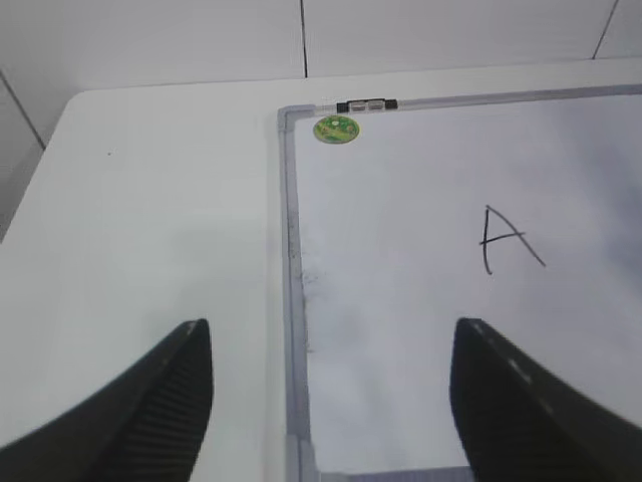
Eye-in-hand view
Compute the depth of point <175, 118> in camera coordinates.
approx. 614 mm
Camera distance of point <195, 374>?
approx. 106 mm
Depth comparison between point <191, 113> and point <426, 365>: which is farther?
point <191, 113>
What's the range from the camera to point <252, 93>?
approx. 647 mm
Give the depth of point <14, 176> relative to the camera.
approx. 731 mm
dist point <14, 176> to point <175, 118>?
approx. 299 mm
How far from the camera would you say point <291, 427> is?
approx. 357 mm
